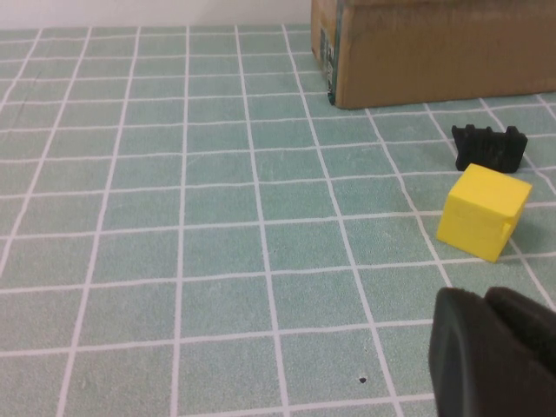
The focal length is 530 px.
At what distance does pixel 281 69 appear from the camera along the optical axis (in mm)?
495

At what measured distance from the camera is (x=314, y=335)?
274mm

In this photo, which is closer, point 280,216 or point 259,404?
point 259,404

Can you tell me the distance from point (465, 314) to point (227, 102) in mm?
388

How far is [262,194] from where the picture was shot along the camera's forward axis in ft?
1.18

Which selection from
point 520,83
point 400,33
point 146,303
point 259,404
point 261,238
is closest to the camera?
point 259,404

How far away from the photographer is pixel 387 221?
0.34 metres

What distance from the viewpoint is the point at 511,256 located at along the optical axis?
12.47 inches

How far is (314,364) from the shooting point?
0.857 ft

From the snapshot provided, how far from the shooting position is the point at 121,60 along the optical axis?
0.51 m

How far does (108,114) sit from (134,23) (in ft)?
0.57

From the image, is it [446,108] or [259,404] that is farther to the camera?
[446,108]

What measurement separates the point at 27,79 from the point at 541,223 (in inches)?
17.04

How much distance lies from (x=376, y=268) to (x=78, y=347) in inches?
6.59

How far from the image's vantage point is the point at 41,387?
0.25 m

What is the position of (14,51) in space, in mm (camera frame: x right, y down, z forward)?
(-253, -164, 515)

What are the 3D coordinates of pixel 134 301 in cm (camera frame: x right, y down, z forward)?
(-7.7, 4.5, 28.9)

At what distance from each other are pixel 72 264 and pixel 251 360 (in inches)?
4.88

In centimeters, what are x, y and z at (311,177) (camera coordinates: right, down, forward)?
(2.6, -3.0, 37.3)

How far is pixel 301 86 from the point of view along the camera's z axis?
1.549ft

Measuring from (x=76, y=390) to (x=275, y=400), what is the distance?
9.4 centimetres

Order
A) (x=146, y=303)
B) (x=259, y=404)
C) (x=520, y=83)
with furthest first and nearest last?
(x=520, y=83) → (x=146, y=303) → (x=259, y=404)

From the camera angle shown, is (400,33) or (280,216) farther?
(400,33)
